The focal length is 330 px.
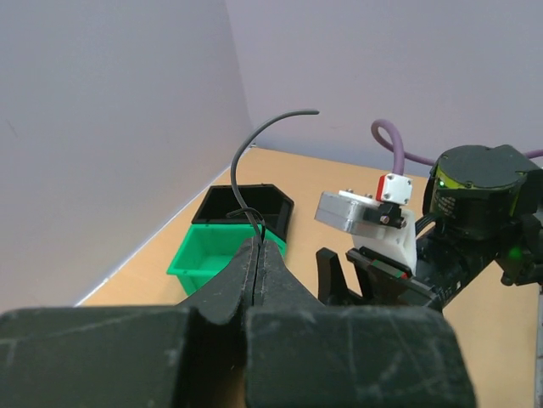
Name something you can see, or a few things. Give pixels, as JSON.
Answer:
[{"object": "thin dark wire", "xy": [233, 173]}]

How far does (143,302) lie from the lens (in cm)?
61.2

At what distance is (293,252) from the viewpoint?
0.647m

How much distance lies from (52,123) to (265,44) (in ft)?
1.637

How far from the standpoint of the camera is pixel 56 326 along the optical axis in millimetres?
33

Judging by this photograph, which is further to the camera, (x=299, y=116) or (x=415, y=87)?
(x=299, y=116)

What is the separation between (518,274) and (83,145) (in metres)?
0.639

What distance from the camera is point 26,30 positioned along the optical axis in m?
0.467

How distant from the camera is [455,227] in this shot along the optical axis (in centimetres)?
26.2

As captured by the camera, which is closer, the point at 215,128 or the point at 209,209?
the point at 209,209

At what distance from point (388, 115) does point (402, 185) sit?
57.5cm

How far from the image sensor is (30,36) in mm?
472

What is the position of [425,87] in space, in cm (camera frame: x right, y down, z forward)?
(30.8, -24.5, 67.0)

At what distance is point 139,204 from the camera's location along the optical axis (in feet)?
2.323

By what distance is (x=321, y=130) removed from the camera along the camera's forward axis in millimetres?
864

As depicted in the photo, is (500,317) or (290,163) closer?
(500,317)

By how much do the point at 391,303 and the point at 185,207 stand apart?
639 millimetres

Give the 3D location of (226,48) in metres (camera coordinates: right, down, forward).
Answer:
(-0.116, -0.395, 0.817)
